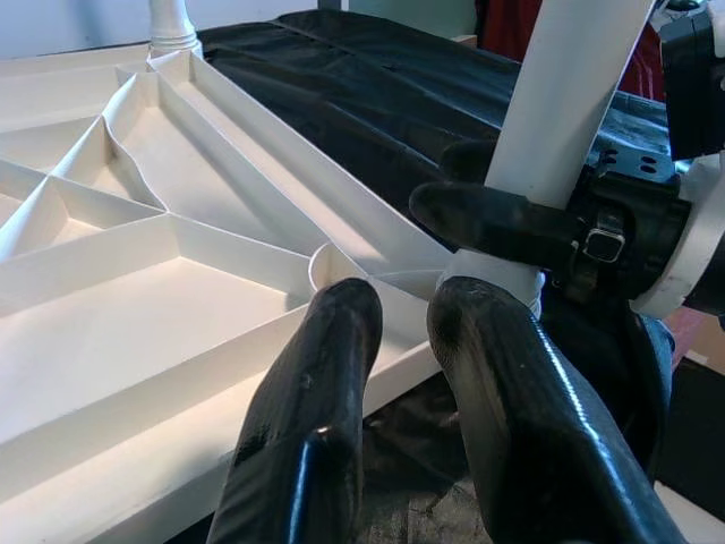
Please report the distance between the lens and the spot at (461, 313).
Approx. 80 millimetres
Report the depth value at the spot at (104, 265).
Approx. 237 millimetres
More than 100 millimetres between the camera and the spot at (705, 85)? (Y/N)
Y
